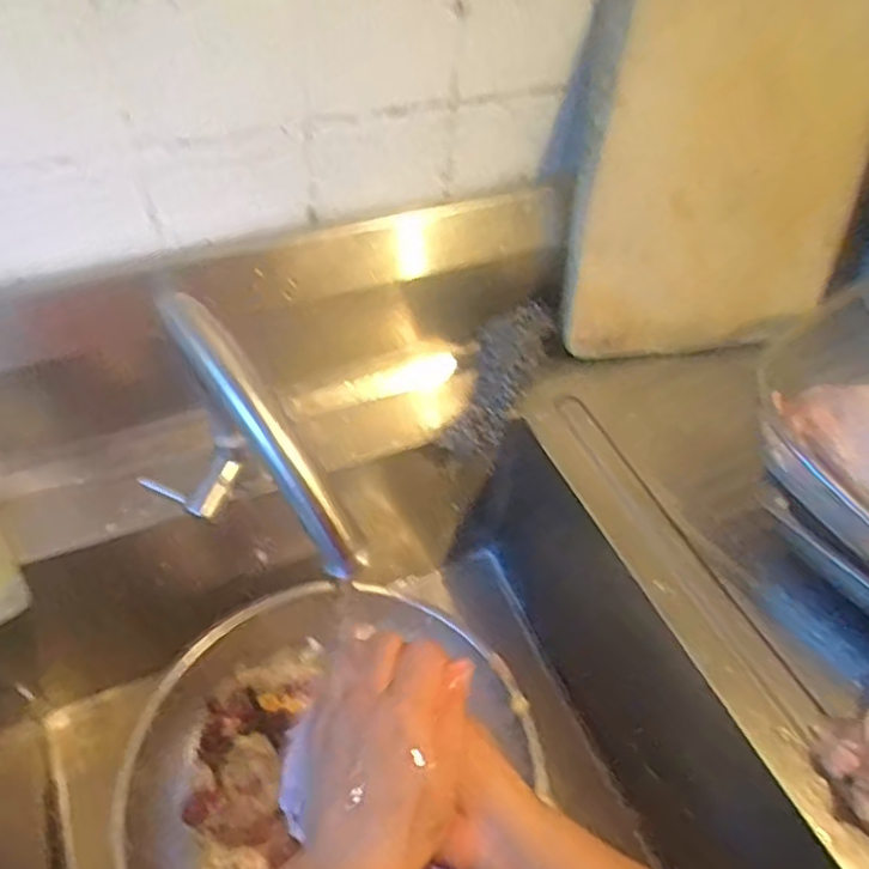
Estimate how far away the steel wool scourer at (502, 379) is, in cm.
61.3
